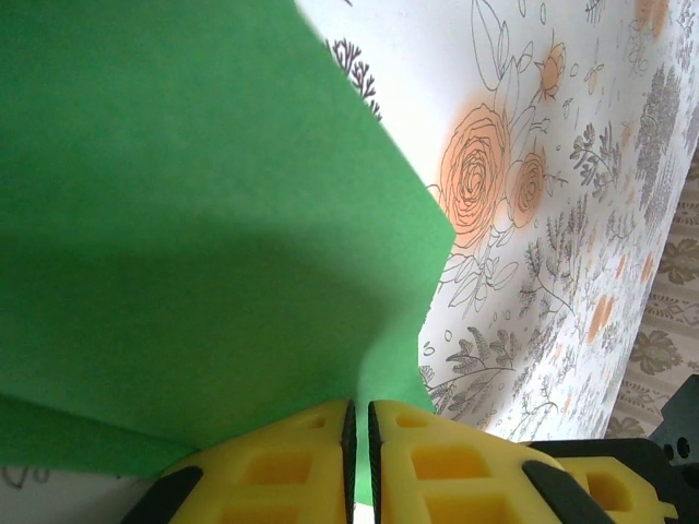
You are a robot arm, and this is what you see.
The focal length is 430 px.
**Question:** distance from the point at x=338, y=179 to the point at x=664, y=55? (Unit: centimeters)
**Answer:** 29.6 cm

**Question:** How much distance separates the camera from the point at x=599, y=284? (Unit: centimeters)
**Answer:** 29.2 cm

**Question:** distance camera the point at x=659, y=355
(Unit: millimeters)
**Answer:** 619 mm

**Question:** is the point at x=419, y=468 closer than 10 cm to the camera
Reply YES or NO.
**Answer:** YES

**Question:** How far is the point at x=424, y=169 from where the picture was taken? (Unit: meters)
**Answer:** 0.097 m

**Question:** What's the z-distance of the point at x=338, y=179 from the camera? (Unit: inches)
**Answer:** 3.0 in

